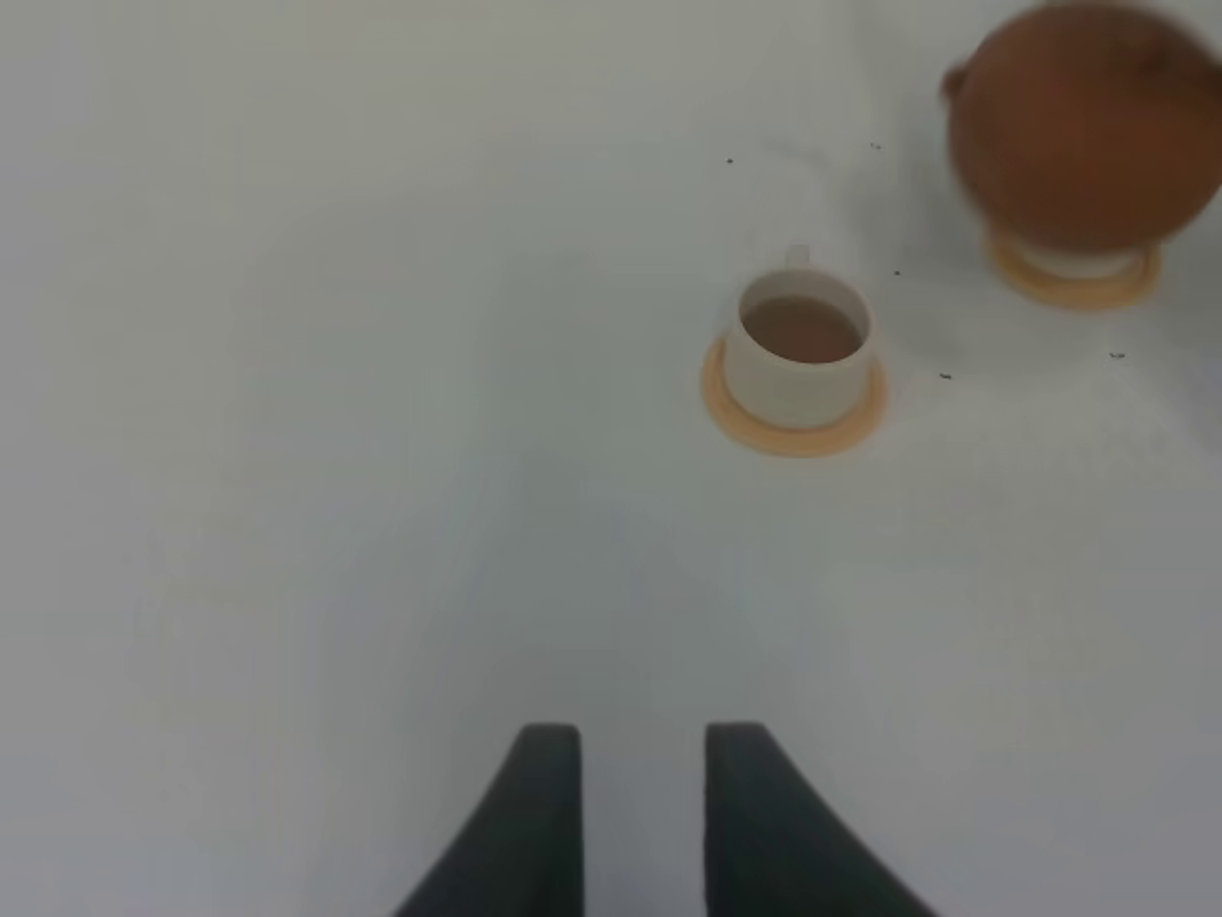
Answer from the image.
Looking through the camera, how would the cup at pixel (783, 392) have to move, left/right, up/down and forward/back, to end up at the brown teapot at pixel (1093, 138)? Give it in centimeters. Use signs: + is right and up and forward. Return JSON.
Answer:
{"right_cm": 9.2, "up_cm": 7.7, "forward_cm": -1.8}
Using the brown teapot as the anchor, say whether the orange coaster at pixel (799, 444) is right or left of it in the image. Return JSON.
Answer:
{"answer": "left"}
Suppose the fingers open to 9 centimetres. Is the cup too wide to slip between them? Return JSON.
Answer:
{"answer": false}
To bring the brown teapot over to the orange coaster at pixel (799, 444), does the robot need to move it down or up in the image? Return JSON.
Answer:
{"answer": "down"}
